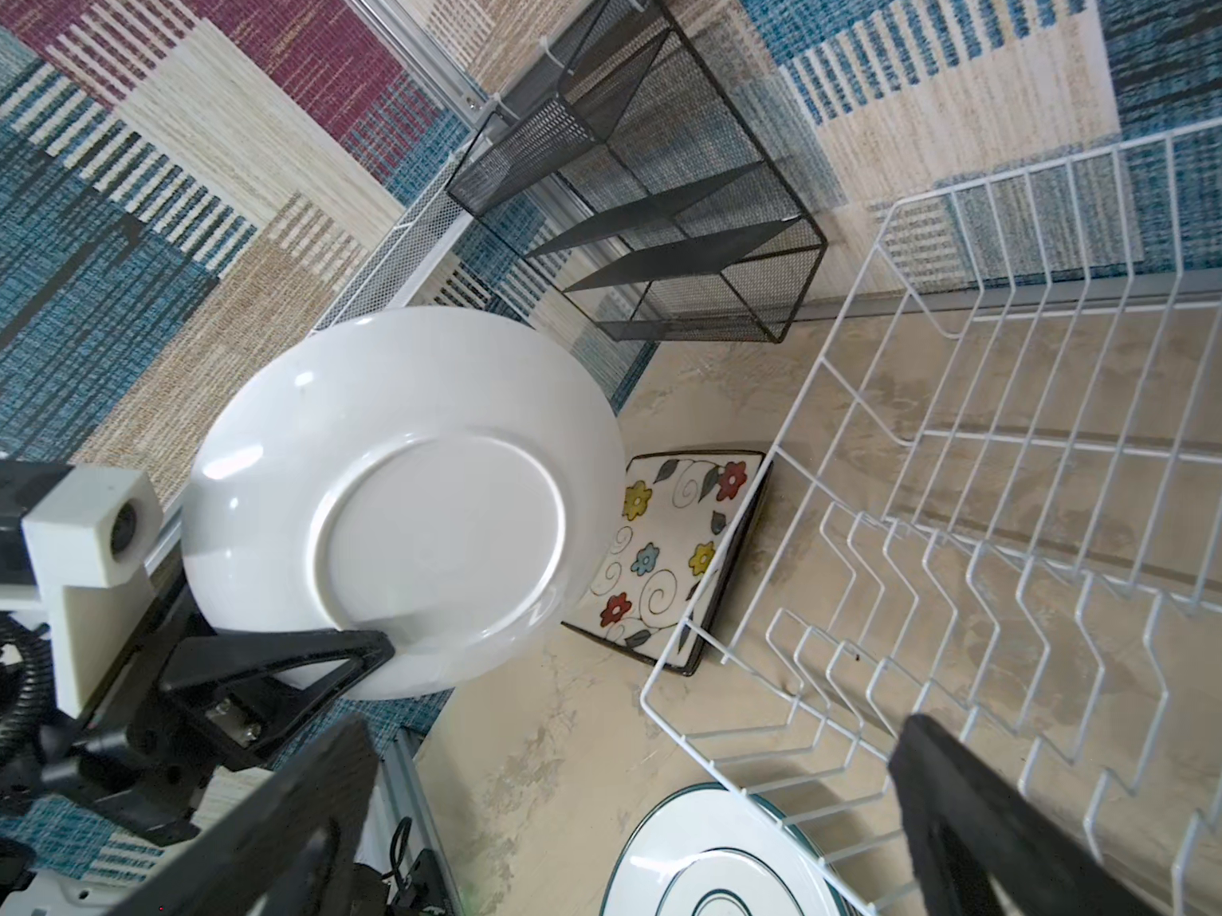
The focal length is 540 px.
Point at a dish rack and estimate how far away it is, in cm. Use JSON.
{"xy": [1076, 548], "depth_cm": 34.8}
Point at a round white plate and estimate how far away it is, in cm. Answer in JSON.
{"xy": [401, 498], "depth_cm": 23.3}
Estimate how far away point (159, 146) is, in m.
0.583
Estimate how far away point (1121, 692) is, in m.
0.299
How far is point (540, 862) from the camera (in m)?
0.505
